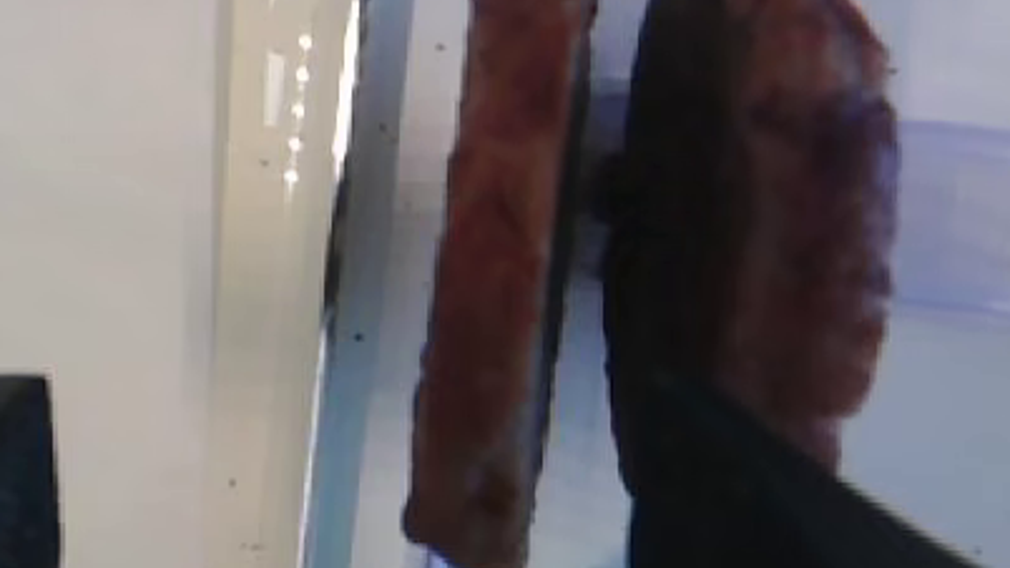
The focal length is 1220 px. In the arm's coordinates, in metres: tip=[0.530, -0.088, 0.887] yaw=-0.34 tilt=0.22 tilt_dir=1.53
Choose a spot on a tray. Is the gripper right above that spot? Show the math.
Tray: at (290, 142)
Spot straight below the gripper: (377, 249)
Error right in the image ~ -0.016 m
Error up in the image ~ 0.020 m
Image right, in the arm's axes = (cos(yaw), sin(yaw)) = (cos(-0.34), sin(-0.34)) = (0.943, -0.333)
Image up, in the arm's axes = (-sin(yaw), cos(yaw)) = (0.333, 0.943)
Move = error right * image right + error up * image up = -0.016 * (0.943, -0.333) + 0.020 * (0.333, 0.943) = (-0.008, 0.024) m
Goal = tip + move = (0.530, -0.088) + (-0.008, 0.024) = (0.522, -0.064) m
Distance to move = sqrt((-0.008)**2 + 0.024**2) = 0.025 m
Lined up (within 0.02 m)? 0.025 >= 0.02, so no
